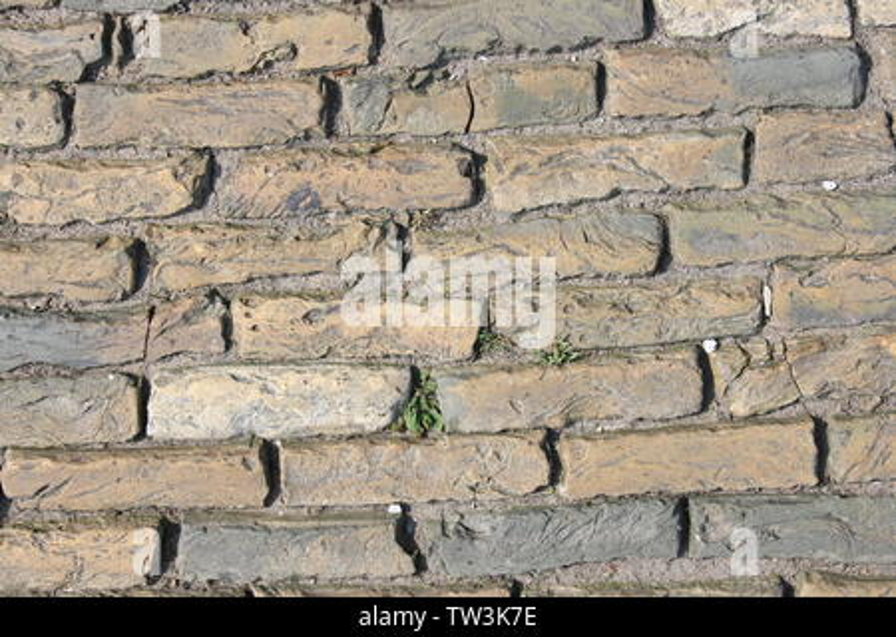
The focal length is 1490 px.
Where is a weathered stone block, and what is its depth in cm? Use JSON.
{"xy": [568, 393], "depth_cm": 116.6}
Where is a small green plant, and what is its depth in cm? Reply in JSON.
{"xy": [421, 409], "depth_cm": 116.9}
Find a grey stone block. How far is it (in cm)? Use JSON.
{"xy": [548, 538], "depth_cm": 117.4}
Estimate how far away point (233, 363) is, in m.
1.17
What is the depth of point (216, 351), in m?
1.17
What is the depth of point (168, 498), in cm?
117.1
